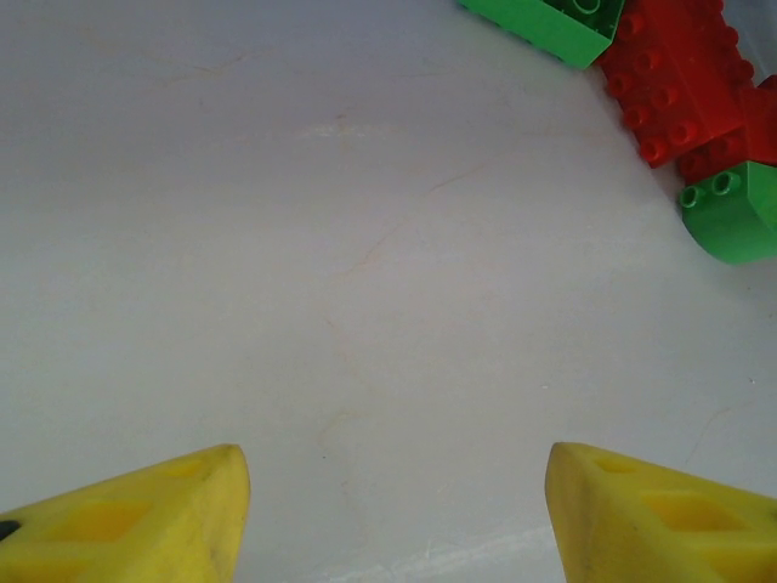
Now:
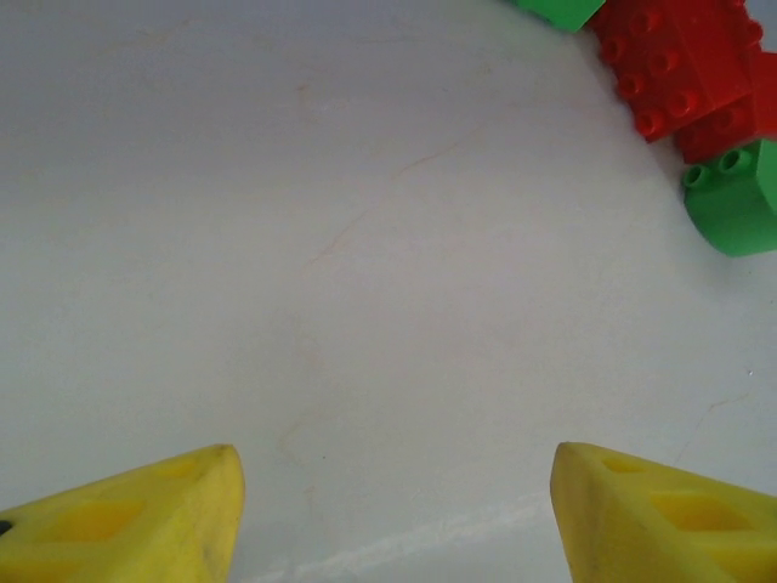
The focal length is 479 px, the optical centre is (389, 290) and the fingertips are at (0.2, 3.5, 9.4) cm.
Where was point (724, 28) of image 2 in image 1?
[718, 67]
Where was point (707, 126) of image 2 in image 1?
[705, 153]
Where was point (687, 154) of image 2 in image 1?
[688, 178]
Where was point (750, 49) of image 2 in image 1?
[743, 85]
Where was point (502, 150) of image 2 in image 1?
[519, 173]
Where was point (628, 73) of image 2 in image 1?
[632, 106]
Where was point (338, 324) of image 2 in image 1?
[368, 332]
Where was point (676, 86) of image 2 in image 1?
[677, 118]
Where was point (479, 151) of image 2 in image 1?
[499, 174]
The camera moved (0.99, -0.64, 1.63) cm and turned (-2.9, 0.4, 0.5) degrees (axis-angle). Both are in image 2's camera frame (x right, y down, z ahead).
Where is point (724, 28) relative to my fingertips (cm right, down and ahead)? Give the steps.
Match in image 1: (718, 67)
Lens distortion: small
Corrected for the turn = (718, 67) rotated by (2.9, -0.4, -0.5) degrees = (719, 35)
Parallax in y = 35 - 28 = 7 px, too small to triangulate
Depth ~ 17.0 cm
Right of the camera ~ 12.0 cm
Down from the camera ~ -9.4 cm
From the fingertips = (right, down, depth) - fingertips = (12.0, -9.4, 17.0) - (0.2, 3.5, 9.4) = (11.8, -12.9, 7.6) cm
Is that point where the fingertips would close? no
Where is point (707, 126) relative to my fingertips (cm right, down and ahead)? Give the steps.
Match in image 1: (705, 153)
Lens distortion: small
Corrected for the turn = (705, 153) rotated by (2.9, -0.4, -0.5) degrees = (704, 124)
Parallax in x = 704 - 707 = -3 px, too small to triangulate
Depth ~ 18.1 cm
Right of the camera ~ 12.2 cm
Down from the camera ~ -6.3 cm
From the fingertips = (right, down, depth) - fingertips = (12.2, -6.3, 18.1) - (0.2, 3.5, 9.4) = (12.0, -9.8, 8.7) cm
Is that point where the fingertips would close? no
